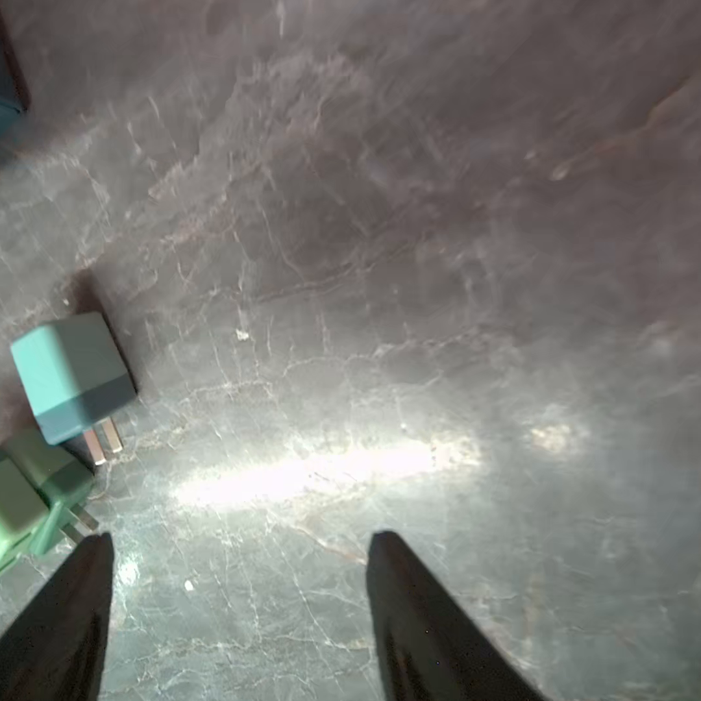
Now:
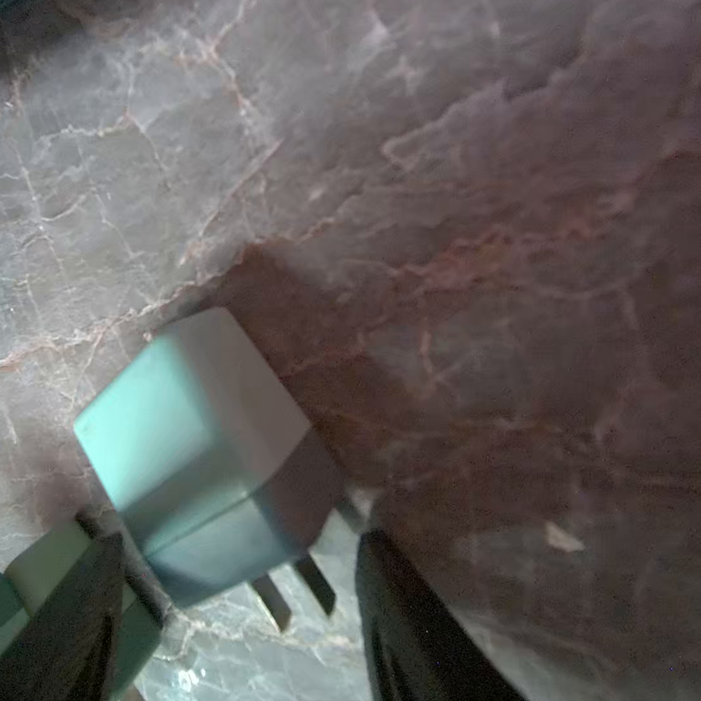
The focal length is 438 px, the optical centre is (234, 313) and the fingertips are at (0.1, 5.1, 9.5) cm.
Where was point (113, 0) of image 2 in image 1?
[31, 144]
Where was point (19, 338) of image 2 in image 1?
out of view
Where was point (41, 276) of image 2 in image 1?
[4, 285]
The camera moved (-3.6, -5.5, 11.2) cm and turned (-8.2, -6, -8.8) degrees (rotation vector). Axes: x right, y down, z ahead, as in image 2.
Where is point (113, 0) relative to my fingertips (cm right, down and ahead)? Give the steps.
Match in image 1: (31, 144)
Lens distortion: small, but non-square pixels can throw off triangulation
Depth ~ 10.1 cm
Right of the camera ~ -2.8 cm
Down from the camera ~ -6.7 cm
From the fingertips = (right, down, depth) - fingertips = (-2.8, -6.7, 10.1) - (0.1, 5.1, 9.5) = (-2.9, -11.8, 0.6) cm
Between the fingers? no
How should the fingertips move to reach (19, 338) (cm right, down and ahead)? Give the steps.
Match in image 1: out of view, so can't triangulate
Depth ~ 14.0 cm
Right of the camera = (x - centre x) * depth / focal length = (19 - 234) * 14.0 / 438 = -6.9 cm
Down from the camera = (y - centre y) * depth / focal length = (338 - 313) * 14.0 / 438 = 0.8 cm
From the fingertips = (right, down, depth) - fingertips = (-6.9, 0.8, 14.0) - (0.1, 5.1, 9.5) = (-7.0, -4.3, 4.5) cm
Between the fingers? no
